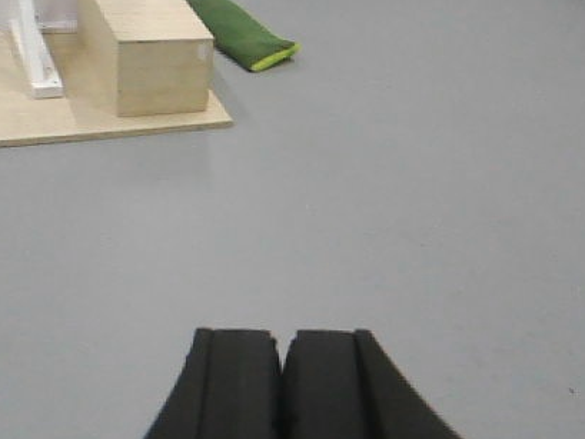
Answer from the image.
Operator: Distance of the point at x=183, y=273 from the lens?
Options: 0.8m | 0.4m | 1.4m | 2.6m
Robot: 1.4m
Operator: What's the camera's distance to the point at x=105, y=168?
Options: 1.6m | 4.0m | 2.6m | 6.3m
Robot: 1.6m
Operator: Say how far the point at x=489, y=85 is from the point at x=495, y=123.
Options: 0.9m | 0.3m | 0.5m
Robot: 0.3m
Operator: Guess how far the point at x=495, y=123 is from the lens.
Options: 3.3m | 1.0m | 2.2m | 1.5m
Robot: 2.2m
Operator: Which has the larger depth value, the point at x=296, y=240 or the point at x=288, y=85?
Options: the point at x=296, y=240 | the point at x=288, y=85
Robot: the point at x=288, y=85
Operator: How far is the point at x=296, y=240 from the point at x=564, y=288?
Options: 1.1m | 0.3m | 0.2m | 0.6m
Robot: 0.6m
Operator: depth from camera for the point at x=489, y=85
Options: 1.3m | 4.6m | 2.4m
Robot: 2.4m
